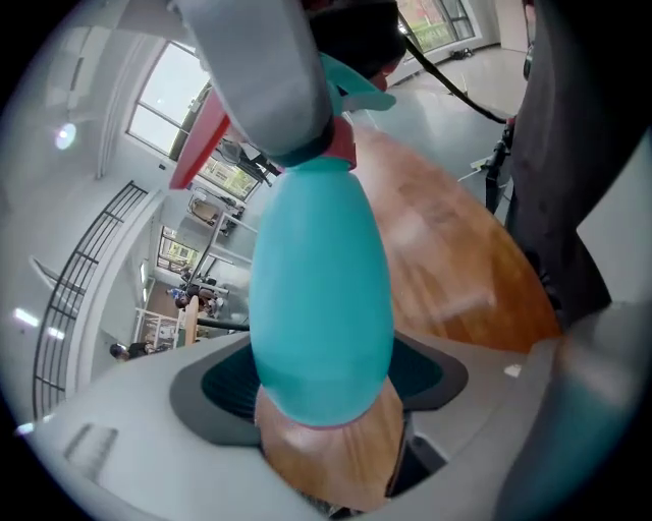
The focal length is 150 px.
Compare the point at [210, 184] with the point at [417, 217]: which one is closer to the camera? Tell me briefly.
Pretty sure it's the point at [417, 217].
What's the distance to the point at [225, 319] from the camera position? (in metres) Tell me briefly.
2.31 m or so.
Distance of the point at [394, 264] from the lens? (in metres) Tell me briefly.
Maybe 0.23 m.
